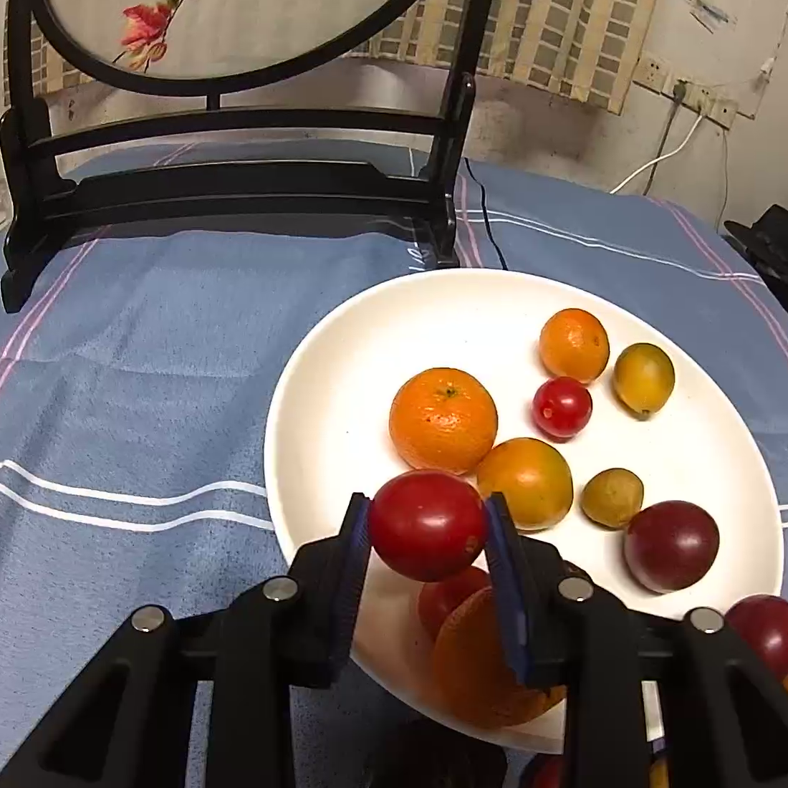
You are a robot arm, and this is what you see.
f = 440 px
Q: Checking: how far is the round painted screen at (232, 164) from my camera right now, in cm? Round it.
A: 26 cm.
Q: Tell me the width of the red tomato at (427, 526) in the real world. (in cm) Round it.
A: 3 cm.
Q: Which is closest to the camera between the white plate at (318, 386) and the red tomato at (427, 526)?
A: The red tomato.
